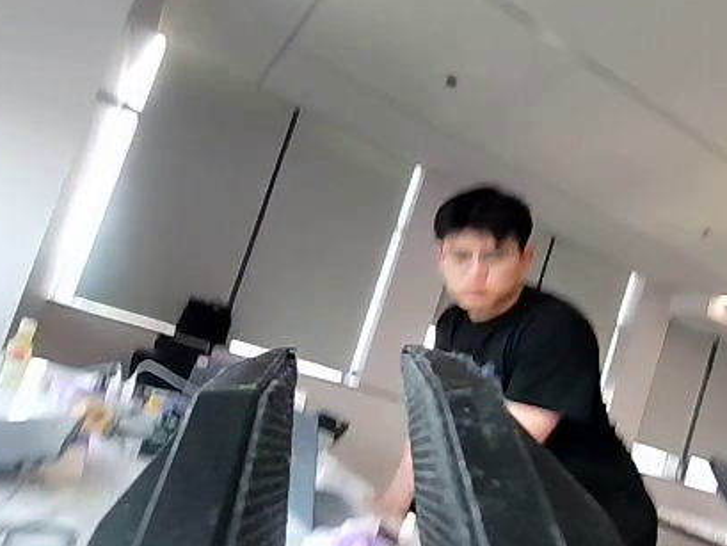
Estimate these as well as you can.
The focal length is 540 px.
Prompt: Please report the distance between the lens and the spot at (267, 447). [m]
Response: About 0.072 m from the camera.

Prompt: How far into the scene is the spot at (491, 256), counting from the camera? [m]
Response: 1.179 m from the camera.

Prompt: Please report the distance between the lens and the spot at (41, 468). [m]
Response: Around 0.885 m.

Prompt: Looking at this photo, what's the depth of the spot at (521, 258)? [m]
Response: The depth is 1.222 m.

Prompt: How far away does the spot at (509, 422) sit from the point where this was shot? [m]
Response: Looks like 0.071 m.

